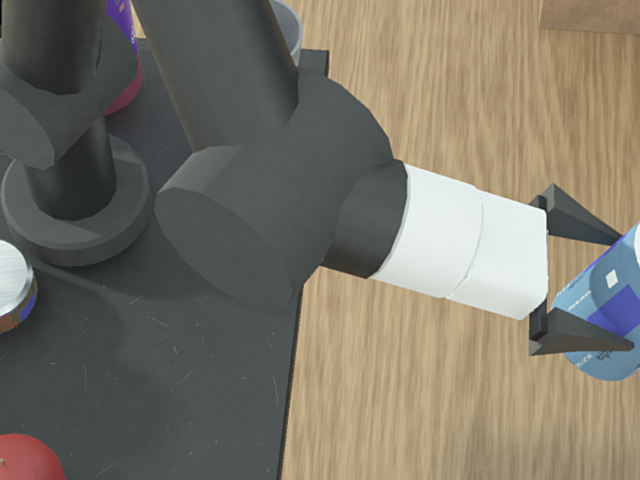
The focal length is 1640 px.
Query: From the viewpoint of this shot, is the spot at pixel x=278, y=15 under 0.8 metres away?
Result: no
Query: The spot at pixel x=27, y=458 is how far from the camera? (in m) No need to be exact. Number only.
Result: 1.3
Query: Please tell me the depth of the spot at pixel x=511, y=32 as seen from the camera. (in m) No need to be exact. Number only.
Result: 2.5
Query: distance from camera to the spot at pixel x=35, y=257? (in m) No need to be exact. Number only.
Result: 1.5
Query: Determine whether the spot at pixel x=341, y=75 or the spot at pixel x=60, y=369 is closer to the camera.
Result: spot at pixel x=60, y=369
